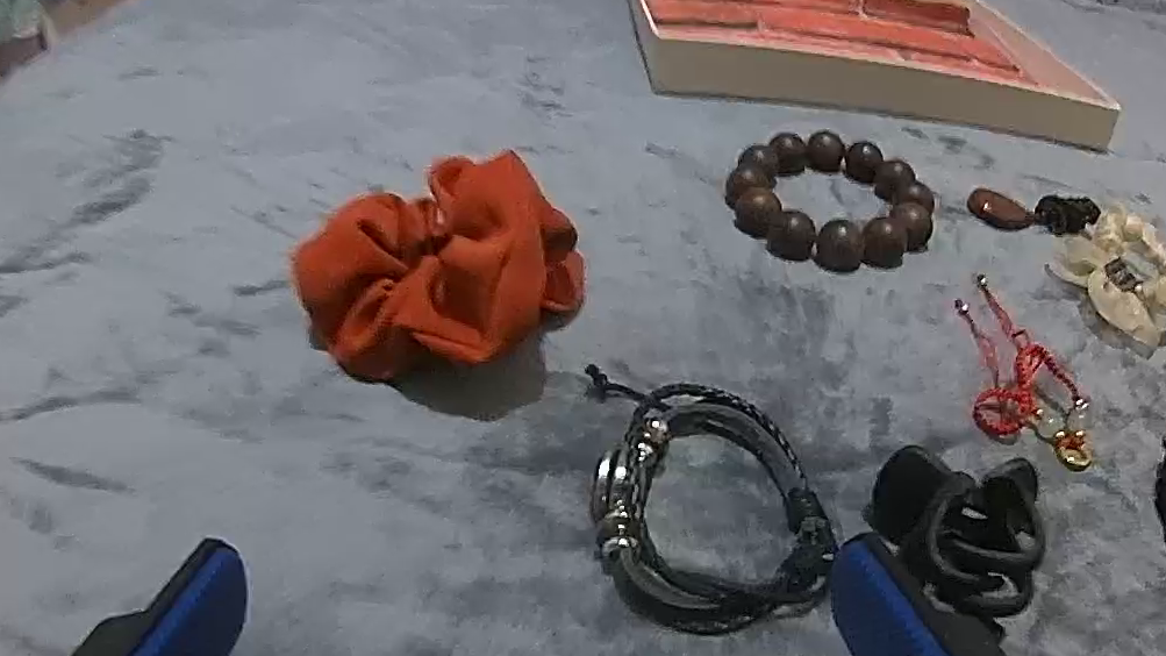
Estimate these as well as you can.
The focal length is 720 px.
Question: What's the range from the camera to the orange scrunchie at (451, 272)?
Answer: 193 millimeters

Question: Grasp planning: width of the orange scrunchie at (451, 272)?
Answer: 84 millimeters

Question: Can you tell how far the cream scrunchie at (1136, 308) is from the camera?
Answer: 218 millimeters

